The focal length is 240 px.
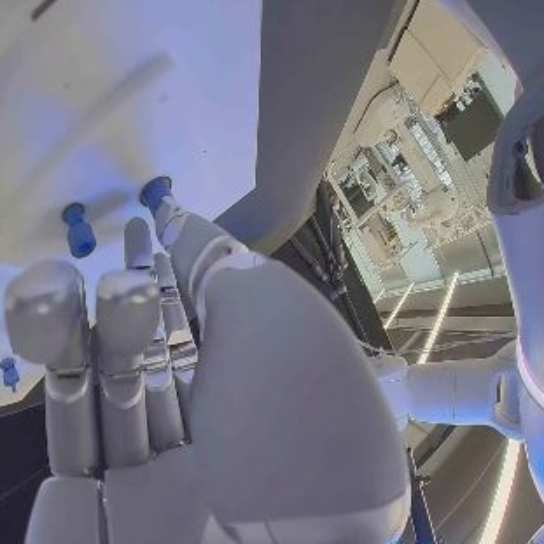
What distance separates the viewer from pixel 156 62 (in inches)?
3.04

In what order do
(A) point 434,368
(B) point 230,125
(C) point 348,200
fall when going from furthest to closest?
(C) point 348,200 > (A) point 434,368 > (B) point 230,125

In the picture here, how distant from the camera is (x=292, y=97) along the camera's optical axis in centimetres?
17.3

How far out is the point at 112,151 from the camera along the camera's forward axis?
0.296 ft

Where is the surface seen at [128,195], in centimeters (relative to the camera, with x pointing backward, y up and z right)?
(-11.9, 3.8, -8.2)

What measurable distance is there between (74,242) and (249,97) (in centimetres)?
12.4

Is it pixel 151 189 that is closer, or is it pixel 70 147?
pixel 70 147

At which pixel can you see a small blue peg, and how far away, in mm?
(156,191), 122 mm

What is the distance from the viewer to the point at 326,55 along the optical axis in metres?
0.157

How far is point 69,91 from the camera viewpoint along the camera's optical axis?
5.5 cm

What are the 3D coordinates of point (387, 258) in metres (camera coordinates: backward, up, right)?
(-3.423, 0.191, 1.758)

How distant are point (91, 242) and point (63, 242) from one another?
0.033 meters

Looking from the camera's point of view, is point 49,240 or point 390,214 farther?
point 390,214

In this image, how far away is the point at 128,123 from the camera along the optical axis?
0.286ft

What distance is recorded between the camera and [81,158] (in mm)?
78

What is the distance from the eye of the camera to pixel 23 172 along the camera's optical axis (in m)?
0.057

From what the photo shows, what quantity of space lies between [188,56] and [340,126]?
0.254 m

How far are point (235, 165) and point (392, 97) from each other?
2227 mm
